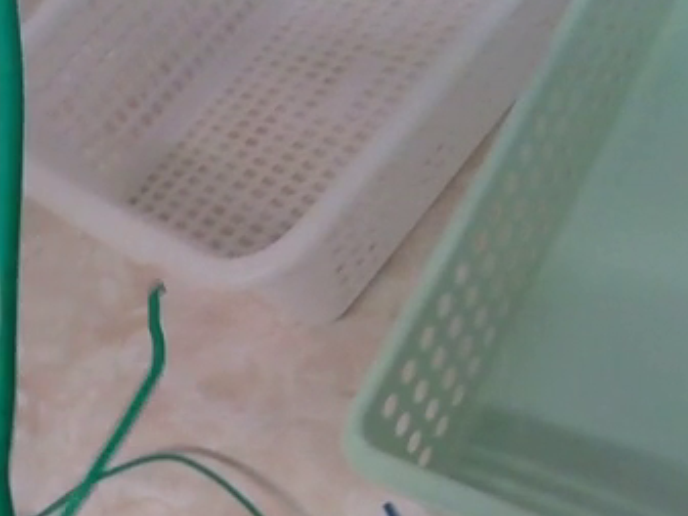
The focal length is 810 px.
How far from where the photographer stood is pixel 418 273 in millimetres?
401

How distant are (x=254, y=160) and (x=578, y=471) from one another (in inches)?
10.01

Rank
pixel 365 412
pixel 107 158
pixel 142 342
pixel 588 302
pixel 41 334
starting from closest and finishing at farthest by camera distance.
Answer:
pixel 365 412
pixel 588 302
pixel 142 342
pixel 41 334
pixel 107 158

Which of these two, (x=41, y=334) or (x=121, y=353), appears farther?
(x=41, y=334)

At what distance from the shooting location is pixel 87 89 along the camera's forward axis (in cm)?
47.3

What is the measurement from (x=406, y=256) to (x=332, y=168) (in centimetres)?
7.5

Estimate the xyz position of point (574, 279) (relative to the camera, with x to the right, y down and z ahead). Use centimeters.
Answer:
(10.0, 1.0, 36.9)

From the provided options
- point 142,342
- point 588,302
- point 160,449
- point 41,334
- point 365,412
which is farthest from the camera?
point 41,334

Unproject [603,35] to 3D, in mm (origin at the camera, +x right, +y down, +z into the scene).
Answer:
(111, -95, 376)

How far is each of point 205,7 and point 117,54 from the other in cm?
6.7

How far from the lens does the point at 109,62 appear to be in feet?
1.57

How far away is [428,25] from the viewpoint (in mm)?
492

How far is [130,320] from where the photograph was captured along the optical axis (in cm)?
44.3

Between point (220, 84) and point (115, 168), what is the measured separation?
0.09m

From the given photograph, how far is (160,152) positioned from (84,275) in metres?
0.09

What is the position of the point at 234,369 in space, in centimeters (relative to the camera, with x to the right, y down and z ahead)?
(-5.5, 5.6, 40.0)

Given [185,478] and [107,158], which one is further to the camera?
[107,158]

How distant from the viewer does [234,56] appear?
1.736ft

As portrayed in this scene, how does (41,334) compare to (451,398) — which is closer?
(451,398)

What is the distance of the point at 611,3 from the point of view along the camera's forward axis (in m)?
0.37

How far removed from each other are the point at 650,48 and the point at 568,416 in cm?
20.2

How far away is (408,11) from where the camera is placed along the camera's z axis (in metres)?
0.51

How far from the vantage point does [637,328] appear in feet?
1.14
